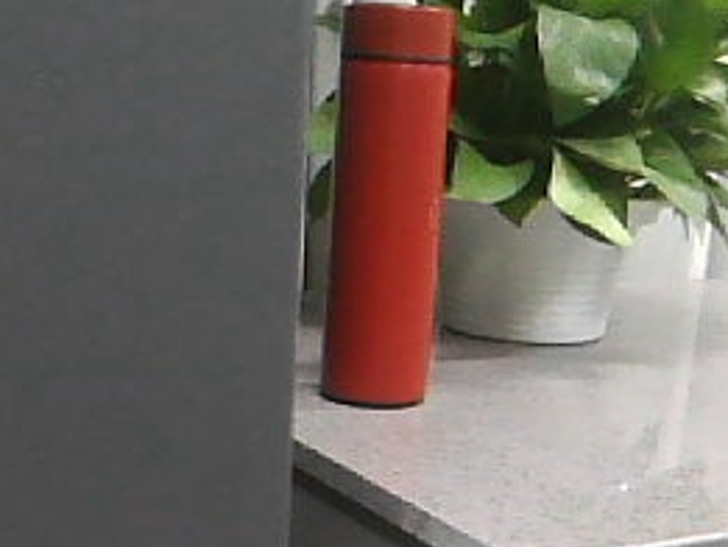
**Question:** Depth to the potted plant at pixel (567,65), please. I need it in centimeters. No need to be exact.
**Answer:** Somewhere near 97 centimeters.

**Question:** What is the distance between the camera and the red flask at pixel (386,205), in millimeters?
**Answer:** Looks like 858 millimeters.

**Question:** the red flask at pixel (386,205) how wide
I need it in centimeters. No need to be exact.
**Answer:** Something like 7 centimeters.

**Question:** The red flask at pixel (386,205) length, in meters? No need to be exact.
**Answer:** around 0.25 meters

